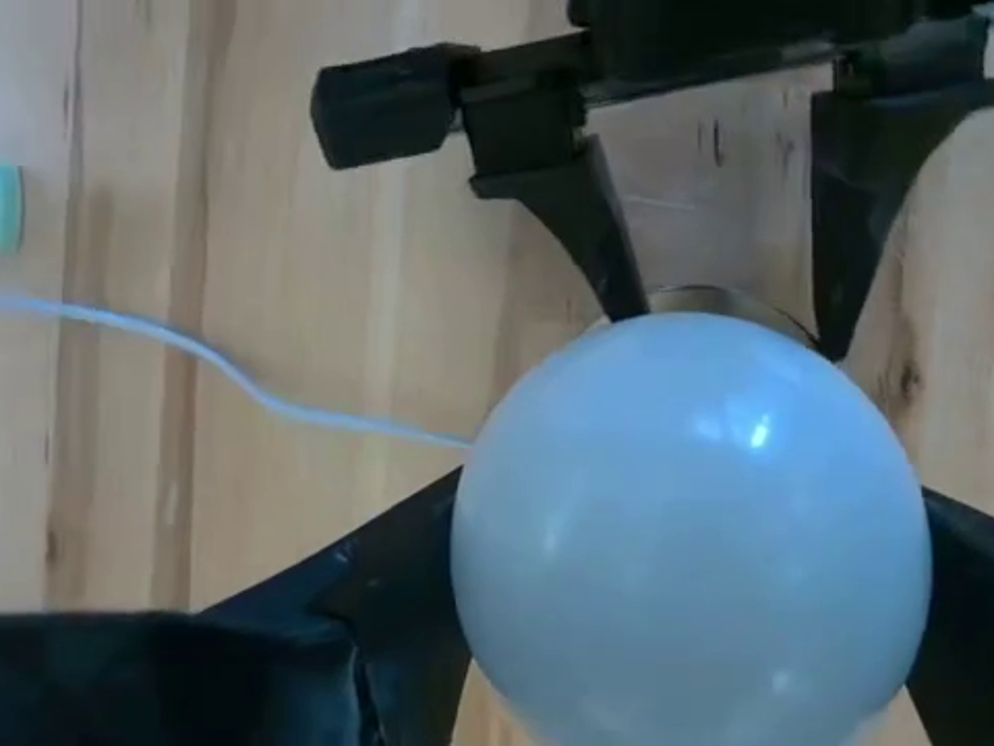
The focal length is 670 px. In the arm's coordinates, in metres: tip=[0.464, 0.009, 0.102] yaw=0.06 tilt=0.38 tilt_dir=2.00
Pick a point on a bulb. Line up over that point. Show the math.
Bulb: pixel (694, 539)
Where the gripper would land: (658, 496)
Offset right in the image ≈ 0.006 m
Offset up in the image ≈ 0.003 m
Image right, in the arm's axes = (cos(yaw), sin(yaw)) = (cos(0.06), sin(0.06)) = (0.998, 0.060)
Image up, in the arm's axes = (-sin(yaw), cos(yaw)) = (-0.060, 0.998)
Move = offset right · image right + offset up · image up = 0.006 · (0.998, 0.060) + 0.003 · (-0.060, 0.998) = (0.006, 0.003) m
Target = tip + move = (0.464, 0.009) + (0.006, 0.003) = (0.470, 0.012) m
Distance to move = √(0.006² + 0.003²) = 0.007 m
Already lined up (within 0.02 m)? 0.007 < 0.02, so yes
